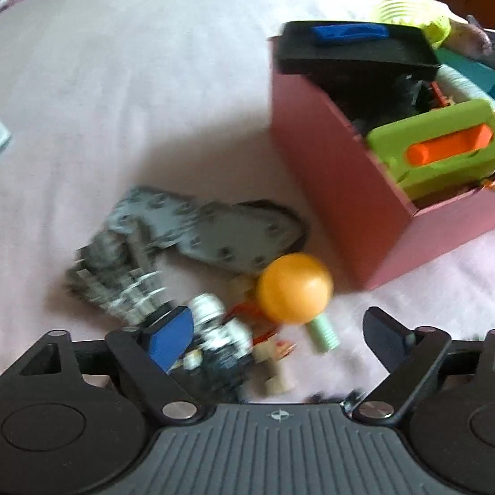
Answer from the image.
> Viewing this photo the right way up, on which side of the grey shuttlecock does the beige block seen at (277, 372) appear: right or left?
Right
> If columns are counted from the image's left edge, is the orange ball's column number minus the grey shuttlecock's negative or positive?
Positive
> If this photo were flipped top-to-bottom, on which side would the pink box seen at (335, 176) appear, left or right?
Right
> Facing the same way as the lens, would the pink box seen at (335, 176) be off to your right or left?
Right
